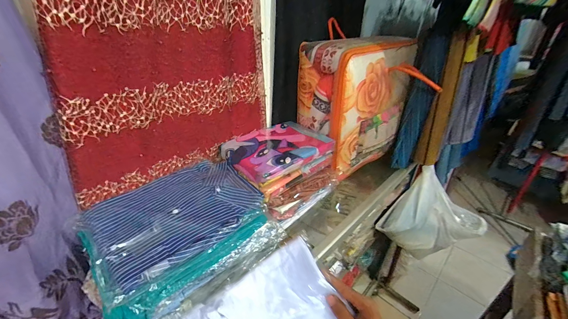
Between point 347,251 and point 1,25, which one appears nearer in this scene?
point 1,25

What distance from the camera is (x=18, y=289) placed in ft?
1.289

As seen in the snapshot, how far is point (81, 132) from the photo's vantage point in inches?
17.44

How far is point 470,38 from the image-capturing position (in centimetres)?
70.2

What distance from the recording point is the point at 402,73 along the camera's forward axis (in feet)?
2.768

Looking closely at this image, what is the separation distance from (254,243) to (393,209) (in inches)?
33.05

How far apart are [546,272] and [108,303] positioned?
1.344 metres

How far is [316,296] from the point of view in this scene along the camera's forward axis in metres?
0.412

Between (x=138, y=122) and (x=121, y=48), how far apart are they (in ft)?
0.478

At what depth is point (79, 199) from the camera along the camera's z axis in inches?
19.34

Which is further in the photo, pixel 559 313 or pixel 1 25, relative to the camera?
pixel 559 313

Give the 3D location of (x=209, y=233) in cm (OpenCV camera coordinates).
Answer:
(-15.6, 15.4, 50.5)

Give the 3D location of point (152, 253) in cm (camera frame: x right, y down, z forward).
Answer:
(-24.6, 17.6, 45.2)

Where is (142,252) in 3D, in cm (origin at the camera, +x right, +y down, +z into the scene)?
(-26.4, 17.3, 44.9)

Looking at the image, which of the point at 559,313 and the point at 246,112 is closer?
the point at 246,112

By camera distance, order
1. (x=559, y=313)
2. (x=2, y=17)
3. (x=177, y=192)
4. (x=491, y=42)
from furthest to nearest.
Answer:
(x=559, y=313), (x=491, y=42), (x=177, y=192), (x=2, y=17)

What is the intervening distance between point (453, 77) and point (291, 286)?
789 mm

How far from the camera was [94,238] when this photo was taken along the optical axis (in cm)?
46.2

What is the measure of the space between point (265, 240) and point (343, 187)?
1.682 ft

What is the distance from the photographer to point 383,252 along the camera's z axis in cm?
154.8

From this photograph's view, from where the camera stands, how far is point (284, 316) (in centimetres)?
40.8

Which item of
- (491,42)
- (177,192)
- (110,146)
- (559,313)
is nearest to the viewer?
(110,146)

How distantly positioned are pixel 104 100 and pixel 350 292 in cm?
56.1
